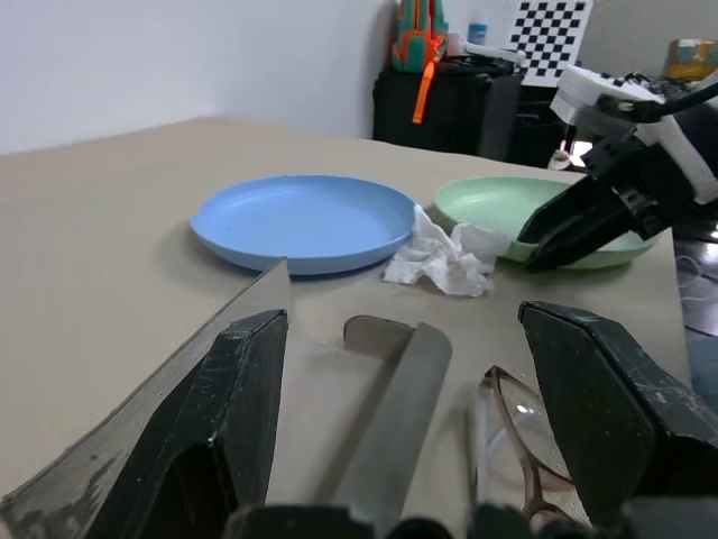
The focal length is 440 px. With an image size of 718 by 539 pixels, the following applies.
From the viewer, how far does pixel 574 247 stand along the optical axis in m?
0.300

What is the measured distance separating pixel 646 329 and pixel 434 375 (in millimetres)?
157

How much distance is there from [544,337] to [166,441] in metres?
0.073

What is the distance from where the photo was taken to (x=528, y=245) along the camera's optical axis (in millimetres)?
321

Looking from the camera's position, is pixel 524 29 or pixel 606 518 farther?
pixel 524 29

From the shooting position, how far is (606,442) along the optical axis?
0.227 ft

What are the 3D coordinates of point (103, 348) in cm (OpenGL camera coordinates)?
(-14.0, -4.2, -24.1)

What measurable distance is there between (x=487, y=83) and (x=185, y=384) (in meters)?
1.008

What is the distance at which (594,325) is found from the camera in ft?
0.259

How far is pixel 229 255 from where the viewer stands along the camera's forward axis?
0.308m

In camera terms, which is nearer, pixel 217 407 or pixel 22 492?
pixel 217 407

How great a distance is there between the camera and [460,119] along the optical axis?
101.3 centimetres

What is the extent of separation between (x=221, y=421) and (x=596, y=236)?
290 mm

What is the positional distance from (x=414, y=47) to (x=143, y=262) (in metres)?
0.916

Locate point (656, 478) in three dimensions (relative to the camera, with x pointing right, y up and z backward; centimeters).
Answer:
(4.1, -2.9, -6.1)

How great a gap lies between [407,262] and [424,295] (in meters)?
0.039

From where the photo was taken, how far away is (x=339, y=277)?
1.021 feet

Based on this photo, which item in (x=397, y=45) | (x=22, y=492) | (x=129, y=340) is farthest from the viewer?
(x=397, y=45)

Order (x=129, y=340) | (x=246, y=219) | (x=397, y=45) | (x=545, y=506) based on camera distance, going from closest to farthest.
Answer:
(x=545, y=506) < (x=129, y=340) < (x=246, y=219) < (x=397, y=45)

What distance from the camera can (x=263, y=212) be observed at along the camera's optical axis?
15.83 inches

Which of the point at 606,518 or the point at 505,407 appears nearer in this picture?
the point at 606,518

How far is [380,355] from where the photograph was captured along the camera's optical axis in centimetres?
22.7

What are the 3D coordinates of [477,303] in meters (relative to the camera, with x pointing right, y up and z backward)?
(0.075, -0.021, -0.284)
